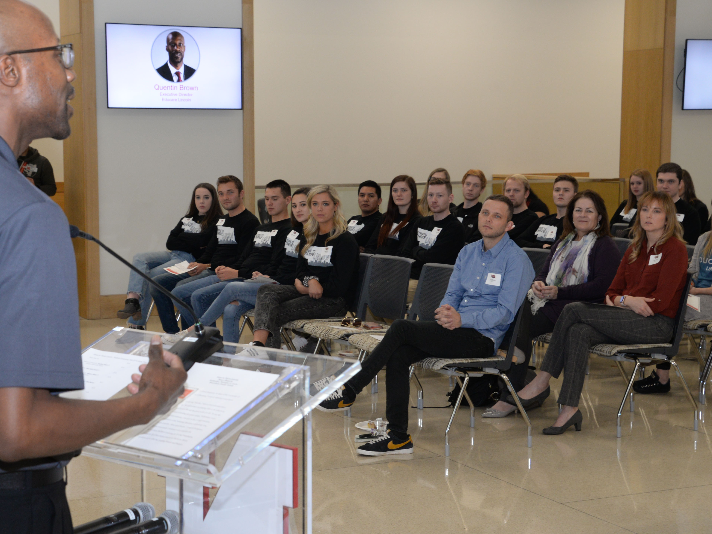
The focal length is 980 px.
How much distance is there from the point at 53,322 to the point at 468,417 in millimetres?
4428

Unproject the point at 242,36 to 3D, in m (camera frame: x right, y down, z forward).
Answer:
(-0.97, -1.97, 8.41)

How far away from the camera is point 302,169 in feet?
41.2

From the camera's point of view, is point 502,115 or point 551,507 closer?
point 551,507

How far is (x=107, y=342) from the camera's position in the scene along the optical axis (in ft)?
6.69

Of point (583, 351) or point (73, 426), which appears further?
point (583, 351)

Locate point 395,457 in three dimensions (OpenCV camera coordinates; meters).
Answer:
(0.19, 0.91, 4.70)

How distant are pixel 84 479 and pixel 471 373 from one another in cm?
298

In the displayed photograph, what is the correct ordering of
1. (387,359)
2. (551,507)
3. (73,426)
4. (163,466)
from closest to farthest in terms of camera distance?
1. (73,426)
2. (163,466)
3. (551,507)
4. (387,359)

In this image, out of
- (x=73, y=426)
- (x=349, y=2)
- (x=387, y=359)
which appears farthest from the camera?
(x=349, y=2)

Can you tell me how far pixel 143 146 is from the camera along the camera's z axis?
822 cm

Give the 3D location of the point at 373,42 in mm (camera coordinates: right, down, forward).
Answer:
(226, -2930, 12883)

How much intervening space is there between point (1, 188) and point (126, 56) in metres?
7.01

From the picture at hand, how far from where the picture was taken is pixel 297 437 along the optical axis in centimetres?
199

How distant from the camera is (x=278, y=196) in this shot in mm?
7086

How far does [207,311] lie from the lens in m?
6.76

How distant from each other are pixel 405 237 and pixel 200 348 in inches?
223

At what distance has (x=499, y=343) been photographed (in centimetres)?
512

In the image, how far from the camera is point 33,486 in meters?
1.44

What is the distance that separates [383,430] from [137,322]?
10.9 feet

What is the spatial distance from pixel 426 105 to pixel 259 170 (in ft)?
8.34

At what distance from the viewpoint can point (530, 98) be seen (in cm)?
1397

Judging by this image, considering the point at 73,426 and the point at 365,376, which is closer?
the point at 73,426
